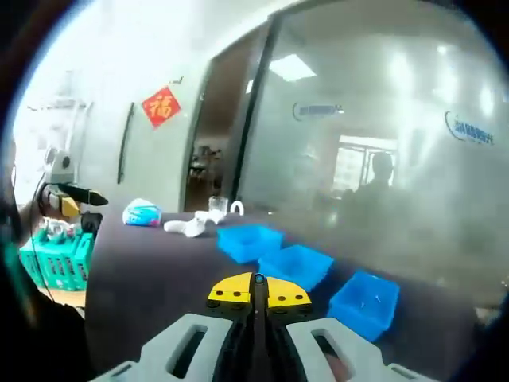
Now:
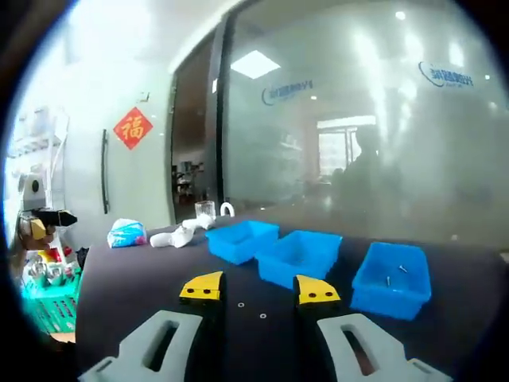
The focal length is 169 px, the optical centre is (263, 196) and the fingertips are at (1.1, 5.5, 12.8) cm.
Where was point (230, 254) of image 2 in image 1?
[236, 252]
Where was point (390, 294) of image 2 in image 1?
[360, 316]
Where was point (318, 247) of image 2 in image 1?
[311, 263]
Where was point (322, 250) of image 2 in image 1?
[314, 267]
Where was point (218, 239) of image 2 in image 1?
[228, 237]
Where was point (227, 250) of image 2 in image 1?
[234, 248]
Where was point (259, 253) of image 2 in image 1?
[262, 258]
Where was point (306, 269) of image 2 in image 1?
[296, 279]
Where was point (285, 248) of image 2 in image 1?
[284, 258]
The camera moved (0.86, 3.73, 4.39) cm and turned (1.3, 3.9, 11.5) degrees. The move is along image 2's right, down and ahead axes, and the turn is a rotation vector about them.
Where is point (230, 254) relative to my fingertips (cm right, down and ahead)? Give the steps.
Match in image 1: (236, 252)
Lens distortion: small
Without the rotation = (236, 252) rotated by (-1.3, -3.9, -11.5) degrees = (236, 262)
Parallax in y = 262 - 254 = 8 px, too small to triangulate
Estimated depth ≈ 34.5 cm
Right of the camera ≈ -7.3 cm
Down from the camera ≈ 12.5 cm
Offset = (right, down, depth) - fingertips = (-7.3, 12.5, 34.5) - (1.1, 5.5, 12.8) = (-8.4, 7.0, 21.7) cm
Between the fingers? no
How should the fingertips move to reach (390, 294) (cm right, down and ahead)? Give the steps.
Match in image 1: (360, 316)
Lens distortion: significant, but it mostly cancels in the depth
Without the rotation = (360, 316) rotated by (-1.3, -3.9, -11.5) degrees = (368, 297)
Parallax in x = 368 - 390 = -22 px
Pixels from centre = 368 - 263 = 105 px
Depth = (focal length · move right - pixels from centre · move ahead) / parallax = (169 · 0.86 - 105 · 4.39) / (-22) = (145.34 - 460.95) / (-22) = -315.61 / (-22) = 14.3 cm
Right of the camera ≈ 16.4 cm
Down from the camera ≈ 12.6 cm
Offset = (right, down, depth) - fingertips = (16.4, 12.6, 14.3) - (1.1, 5.5, 12.8) = (15.3, 7.1, 1.5) cm
Between the fingers? no
